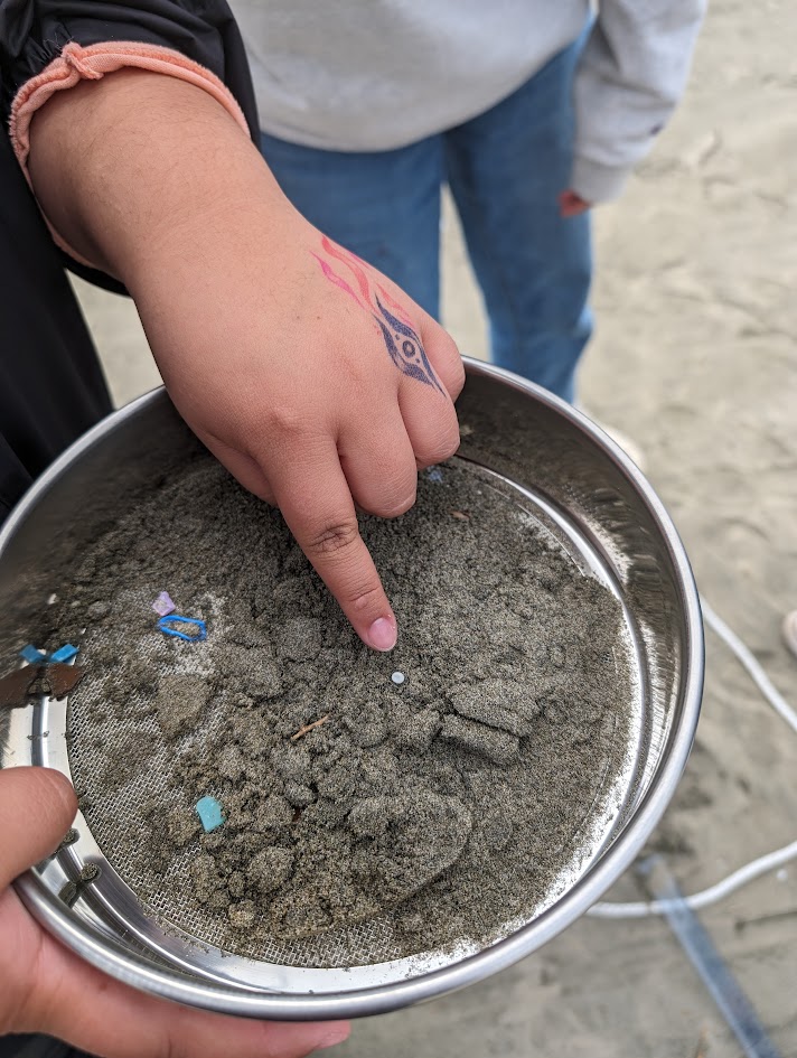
Input: Hey, how wide's the blue jeans at (490, 216)?
Output: Approx. 340 mm.
